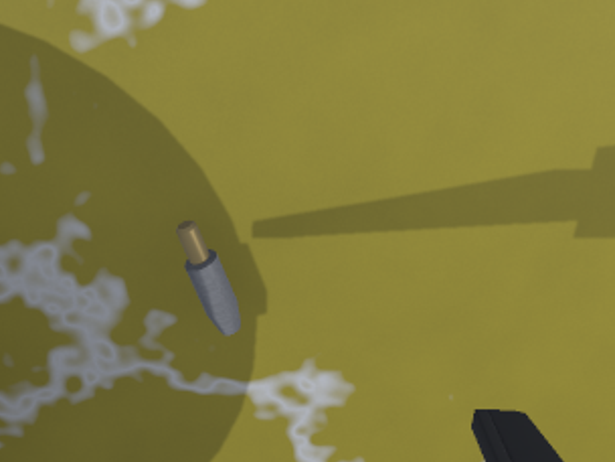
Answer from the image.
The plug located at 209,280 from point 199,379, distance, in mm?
~41 millimetres

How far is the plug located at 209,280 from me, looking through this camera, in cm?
~17.0 centimetres

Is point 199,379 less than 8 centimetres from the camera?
no

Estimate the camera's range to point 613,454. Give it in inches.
~9.0 inches

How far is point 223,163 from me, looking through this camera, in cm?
~16.4 centimetres

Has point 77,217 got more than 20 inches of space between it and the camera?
no

